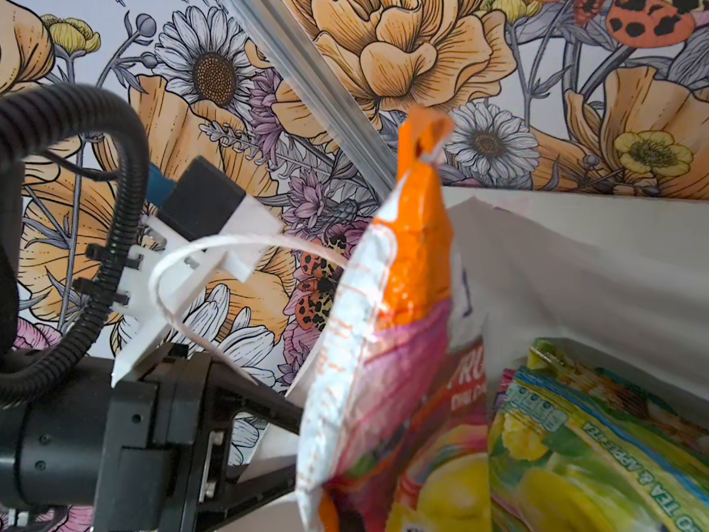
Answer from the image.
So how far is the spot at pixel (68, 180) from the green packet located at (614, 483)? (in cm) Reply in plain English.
Straight-line distance, the spot at pixel (68, 180) to the green packet located at (614, 483): 50.0cm.
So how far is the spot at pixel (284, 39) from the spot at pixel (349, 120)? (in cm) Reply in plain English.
Straight-line distance, the spot at pixel (284, 39) to the spot at pixel (349, 120): 12.4cm.
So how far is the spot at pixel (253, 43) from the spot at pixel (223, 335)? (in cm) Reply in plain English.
Straight-line distance, the spot at pixel (253, 43) to the spot at pixel (223, 335): 34.4cm.
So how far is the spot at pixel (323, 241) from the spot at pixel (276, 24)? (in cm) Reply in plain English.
Straight-line distance, the spot at pixel (323, 241) to the spot at pixel (276, 24): 26.4cm.
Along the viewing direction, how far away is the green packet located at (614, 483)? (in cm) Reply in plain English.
The camera sees the green packet located at (614, 483) at a depth of 18.4cm.
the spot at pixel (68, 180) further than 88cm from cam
no
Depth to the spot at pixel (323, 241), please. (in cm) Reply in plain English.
The distance between the lens and the spot at pixel (323, 241) is 61.4cm.
